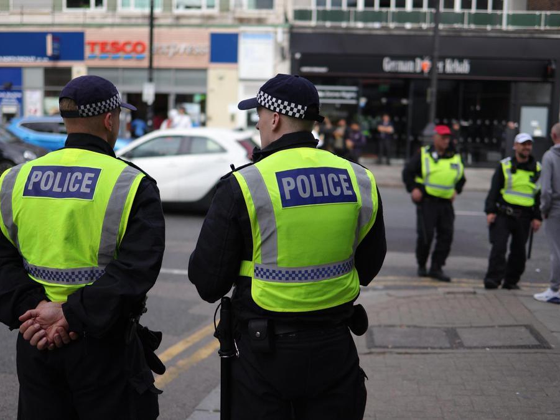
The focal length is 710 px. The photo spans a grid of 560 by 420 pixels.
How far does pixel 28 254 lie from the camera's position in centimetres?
293

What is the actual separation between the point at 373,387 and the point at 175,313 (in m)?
2.84

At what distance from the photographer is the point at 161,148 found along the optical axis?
13869mm

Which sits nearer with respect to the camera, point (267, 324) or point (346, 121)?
point (267, 324)

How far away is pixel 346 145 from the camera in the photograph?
69.0ft

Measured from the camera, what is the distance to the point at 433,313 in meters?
6.78

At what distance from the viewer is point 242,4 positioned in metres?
26.7

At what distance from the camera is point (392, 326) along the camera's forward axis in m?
6.42

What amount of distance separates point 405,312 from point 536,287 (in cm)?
238

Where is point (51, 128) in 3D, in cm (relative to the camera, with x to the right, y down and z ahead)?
(-640, -229, 1995)

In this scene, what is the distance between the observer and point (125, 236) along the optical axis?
9.46 feet

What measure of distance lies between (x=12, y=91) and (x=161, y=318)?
2406 cm

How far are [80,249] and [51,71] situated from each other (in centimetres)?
2701

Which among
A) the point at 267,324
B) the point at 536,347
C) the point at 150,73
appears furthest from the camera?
the point at 150,73

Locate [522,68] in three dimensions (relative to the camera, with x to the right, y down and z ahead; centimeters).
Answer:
(879, -513, 2587)

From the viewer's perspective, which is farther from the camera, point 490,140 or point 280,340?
point 490,140

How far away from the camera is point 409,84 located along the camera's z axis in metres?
26.3

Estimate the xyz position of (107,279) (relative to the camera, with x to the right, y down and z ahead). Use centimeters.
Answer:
(-68, 27, 279)

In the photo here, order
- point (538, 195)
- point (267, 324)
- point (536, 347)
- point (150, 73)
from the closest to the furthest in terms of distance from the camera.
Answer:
point (267, 324) → point (536, 347) → point (538, 195) → point (150, 73)

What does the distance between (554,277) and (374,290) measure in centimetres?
198

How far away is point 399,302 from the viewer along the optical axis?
24.0 ft

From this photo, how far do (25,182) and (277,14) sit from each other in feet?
80.4

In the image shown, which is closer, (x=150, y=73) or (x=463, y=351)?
(x=463, y=351)
